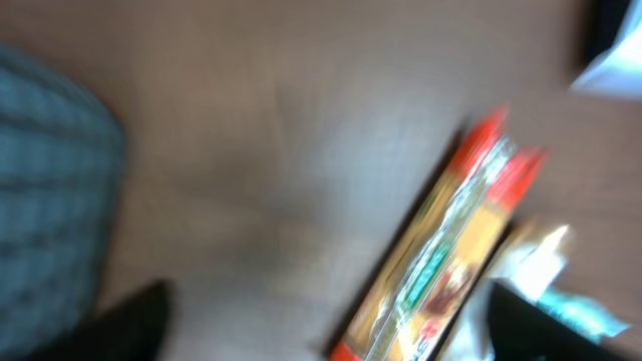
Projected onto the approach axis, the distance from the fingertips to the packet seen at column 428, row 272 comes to 0.152 meters.
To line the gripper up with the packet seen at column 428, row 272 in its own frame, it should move 0.095 meters to the right and 0.127 meters down.
